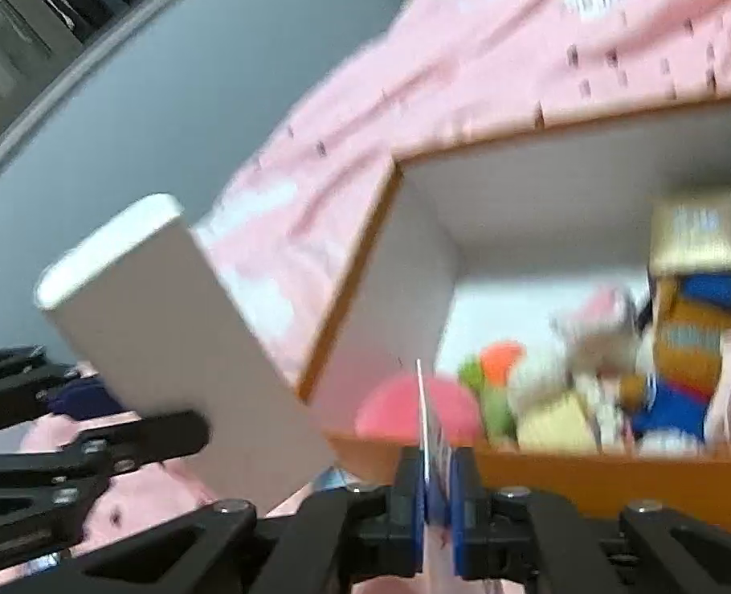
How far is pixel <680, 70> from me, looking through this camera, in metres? 0.398 metres.
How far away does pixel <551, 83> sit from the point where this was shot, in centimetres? 46.0 centimetres.
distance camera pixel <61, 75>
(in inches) 55.2 inches.
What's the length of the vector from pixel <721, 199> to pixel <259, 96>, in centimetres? 175.2 centimetres.
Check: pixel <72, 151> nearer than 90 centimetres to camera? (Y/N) N.
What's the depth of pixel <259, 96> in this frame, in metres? 1.817 metres.
